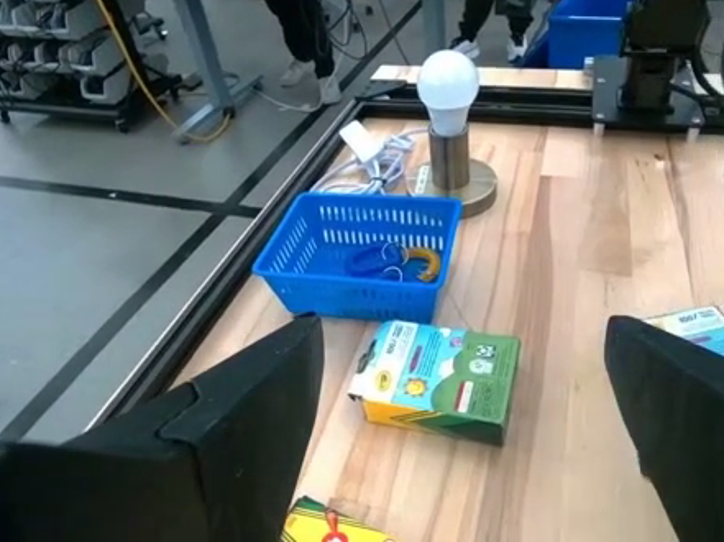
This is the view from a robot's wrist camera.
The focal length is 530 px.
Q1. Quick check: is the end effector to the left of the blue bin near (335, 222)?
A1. no

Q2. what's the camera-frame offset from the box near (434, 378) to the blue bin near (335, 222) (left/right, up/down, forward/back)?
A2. left: 9.0 cm, up: 11.3 cm, forward: 14.2 cm

